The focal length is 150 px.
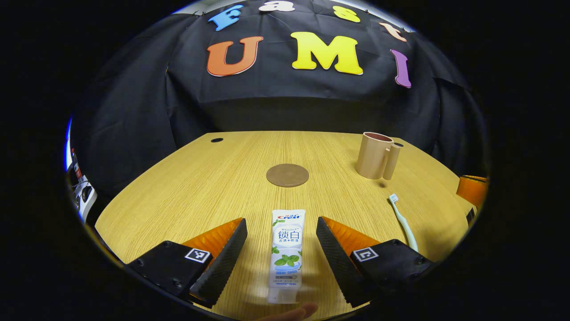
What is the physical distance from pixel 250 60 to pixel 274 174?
663mm

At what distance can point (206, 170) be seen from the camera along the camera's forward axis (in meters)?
0.325

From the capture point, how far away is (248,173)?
1.050ft

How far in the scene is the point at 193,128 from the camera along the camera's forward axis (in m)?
0.657

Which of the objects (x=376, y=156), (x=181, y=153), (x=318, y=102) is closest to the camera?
(x=376, y=156)

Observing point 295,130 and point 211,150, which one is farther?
point 295,130

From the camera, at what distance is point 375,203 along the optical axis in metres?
0.219

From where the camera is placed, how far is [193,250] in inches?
2.60

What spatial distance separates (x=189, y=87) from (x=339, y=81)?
0.789 meters

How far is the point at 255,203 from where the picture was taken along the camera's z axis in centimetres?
23.2

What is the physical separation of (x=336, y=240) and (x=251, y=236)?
122 mm

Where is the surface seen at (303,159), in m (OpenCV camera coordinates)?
(0.054, -0.015, 0.390)

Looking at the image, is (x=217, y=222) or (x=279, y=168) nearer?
(x=217, y=222)

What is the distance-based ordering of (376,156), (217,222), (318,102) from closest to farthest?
(217,222) → (376,156) → (318,102)

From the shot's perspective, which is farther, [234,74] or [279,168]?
[234,74]

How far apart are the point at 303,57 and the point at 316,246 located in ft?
2.669

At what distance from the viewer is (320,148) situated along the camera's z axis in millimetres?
460

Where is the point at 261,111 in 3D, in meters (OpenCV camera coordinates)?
(-0.106, -0.294, 0.649)

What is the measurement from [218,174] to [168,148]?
23.00 inches

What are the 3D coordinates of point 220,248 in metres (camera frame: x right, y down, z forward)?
(-0.049, 0.074, 0.085)

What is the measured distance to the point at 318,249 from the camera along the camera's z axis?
149 mm

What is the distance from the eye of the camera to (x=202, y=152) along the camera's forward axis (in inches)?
17.23

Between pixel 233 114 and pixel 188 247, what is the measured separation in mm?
705
